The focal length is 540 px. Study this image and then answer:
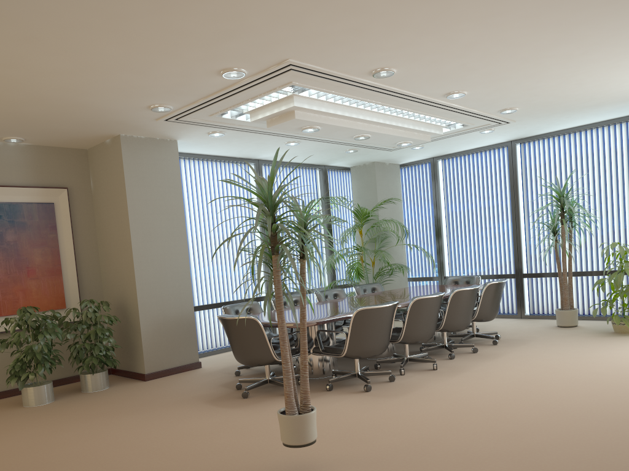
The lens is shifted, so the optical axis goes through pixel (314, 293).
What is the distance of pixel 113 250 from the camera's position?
699cm

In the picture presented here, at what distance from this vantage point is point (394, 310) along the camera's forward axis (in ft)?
18.0

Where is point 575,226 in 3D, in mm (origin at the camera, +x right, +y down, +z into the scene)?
(3928, -1000, 8141)

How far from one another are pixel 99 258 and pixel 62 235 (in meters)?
0.56

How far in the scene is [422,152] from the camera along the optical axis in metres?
9.57

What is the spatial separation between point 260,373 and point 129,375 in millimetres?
1759

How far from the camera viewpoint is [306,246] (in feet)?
11.4

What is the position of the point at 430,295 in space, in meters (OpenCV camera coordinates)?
(1.27, 0.02, 5.90)

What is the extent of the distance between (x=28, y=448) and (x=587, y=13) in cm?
559

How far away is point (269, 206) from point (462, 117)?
4.87m

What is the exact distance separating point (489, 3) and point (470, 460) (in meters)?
3.13

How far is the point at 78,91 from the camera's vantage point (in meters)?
4.91

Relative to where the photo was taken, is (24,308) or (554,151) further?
(554,151)

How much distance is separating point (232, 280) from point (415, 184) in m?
4.36

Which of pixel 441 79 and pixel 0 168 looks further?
pixel 0 168

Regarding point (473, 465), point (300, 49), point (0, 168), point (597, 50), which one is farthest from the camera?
point (0, 168)

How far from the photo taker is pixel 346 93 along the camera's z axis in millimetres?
5646

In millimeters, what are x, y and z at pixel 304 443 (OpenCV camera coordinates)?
(-64, 942, 3396)

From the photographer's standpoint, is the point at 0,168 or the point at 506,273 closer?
the point at 0,168

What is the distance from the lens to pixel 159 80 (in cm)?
479

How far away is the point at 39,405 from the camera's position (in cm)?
593

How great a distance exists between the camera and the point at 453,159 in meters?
10.1

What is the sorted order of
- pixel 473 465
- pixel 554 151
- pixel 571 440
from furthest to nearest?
pixel 554 151, pixel 571 440, pixel 473 465
